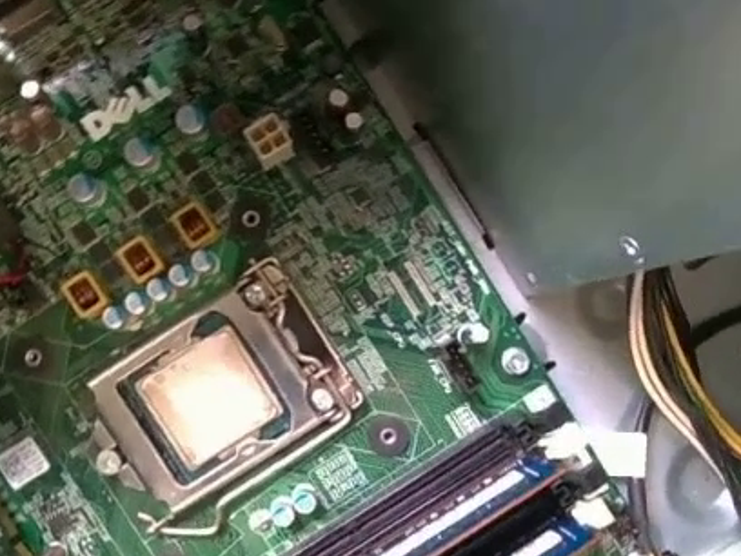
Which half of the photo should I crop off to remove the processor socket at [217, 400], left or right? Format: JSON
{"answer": "left"}
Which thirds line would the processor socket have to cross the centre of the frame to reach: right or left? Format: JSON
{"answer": "right"}
